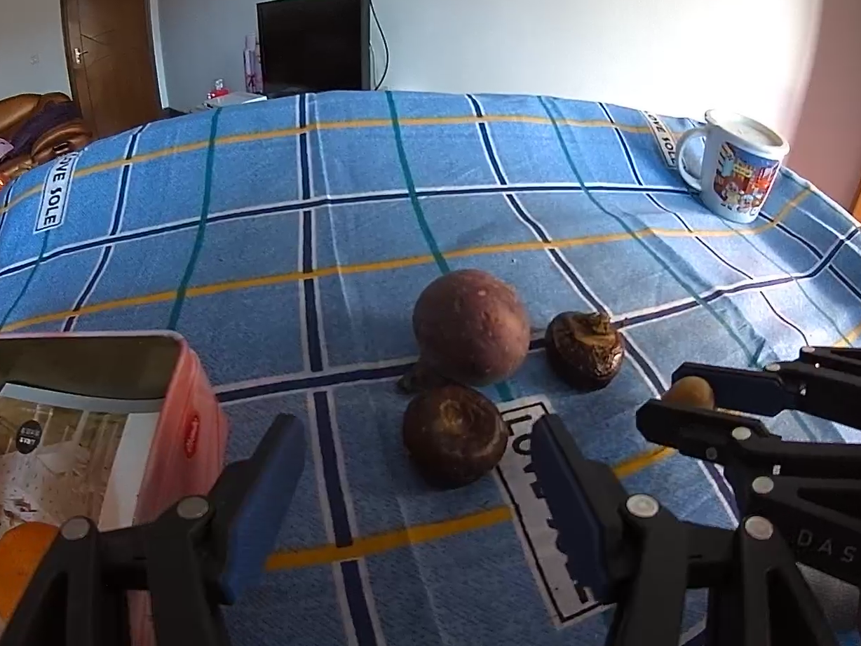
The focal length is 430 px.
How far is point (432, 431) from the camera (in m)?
0.14
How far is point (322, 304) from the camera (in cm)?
22.0
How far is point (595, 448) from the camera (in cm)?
16.0
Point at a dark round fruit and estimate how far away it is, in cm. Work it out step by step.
Position in the image: (455, 434)
Endpoints: (428, 388), (478, 479)
Span in the image = sqrt((478 - 428)^2 + (479 - 388)^2) = 104 px
Physical span ≈ 3.7 cm
Depth = focal length * physical span / span in the image = 430 * 3.7 / 104 = 15.3 cm
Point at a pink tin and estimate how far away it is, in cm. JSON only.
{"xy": [187, 394], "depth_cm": 12.6}
